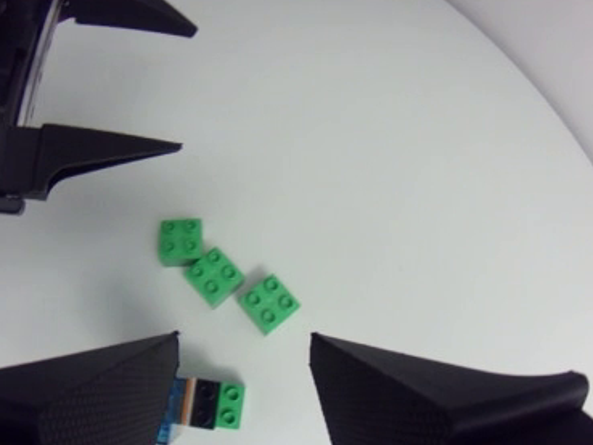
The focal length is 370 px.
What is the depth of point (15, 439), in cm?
3.6
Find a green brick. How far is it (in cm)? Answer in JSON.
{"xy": [269, 302], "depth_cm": 25.3}
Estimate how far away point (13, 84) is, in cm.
13.2
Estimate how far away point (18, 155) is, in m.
0.135
